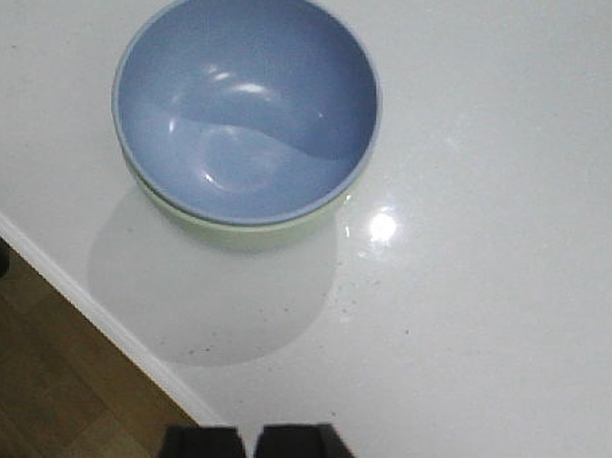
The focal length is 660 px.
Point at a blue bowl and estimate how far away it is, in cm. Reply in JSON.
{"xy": [247, 98], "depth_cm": 38.7}
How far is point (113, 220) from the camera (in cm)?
38.7
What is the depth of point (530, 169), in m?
0.40
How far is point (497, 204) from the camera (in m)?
0.39
